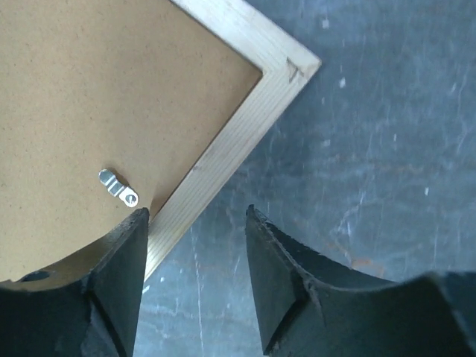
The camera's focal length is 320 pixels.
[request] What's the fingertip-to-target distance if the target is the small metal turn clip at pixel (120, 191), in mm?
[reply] I estimate 41 mm.
